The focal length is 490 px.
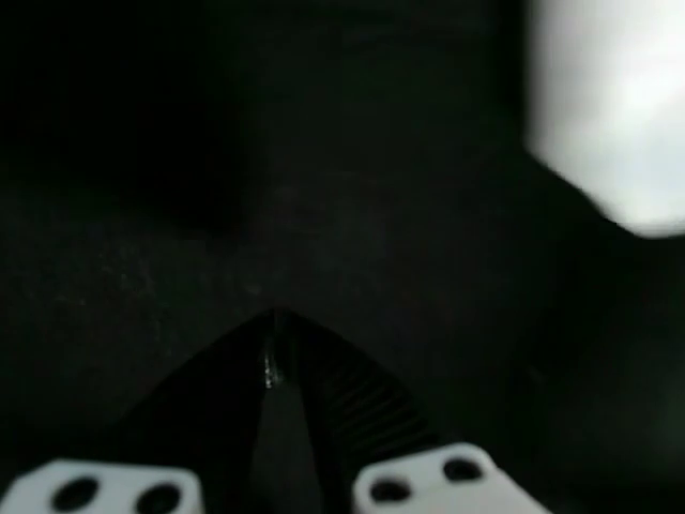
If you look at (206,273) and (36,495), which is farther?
(206,273)

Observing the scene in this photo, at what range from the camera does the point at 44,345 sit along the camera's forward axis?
0.170 meters

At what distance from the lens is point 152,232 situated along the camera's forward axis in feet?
0.529

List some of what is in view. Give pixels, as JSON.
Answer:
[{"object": "white shirt", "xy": [621, 107]}]

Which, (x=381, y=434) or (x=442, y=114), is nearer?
(x=381, y=434)

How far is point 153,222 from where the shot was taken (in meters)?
0.160

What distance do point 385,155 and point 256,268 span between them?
0.059m

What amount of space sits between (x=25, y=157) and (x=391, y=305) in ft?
0.423

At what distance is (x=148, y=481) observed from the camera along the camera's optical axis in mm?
70

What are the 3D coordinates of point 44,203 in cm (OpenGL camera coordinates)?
(-9.1, 1.5, -15.6)

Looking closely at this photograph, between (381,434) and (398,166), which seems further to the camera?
(398,166)

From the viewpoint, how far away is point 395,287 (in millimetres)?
175

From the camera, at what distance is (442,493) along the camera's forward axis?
0.071 meters

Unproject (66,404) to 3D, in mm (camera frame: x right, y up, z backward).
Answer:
(-96, -56, -178)

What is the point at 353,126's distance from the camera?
0.158 meters

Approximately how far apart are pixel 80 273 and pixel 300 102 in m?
0.092

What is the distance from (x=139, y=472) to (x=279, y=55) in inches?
4.66

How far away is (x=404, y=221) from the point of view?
169 mm
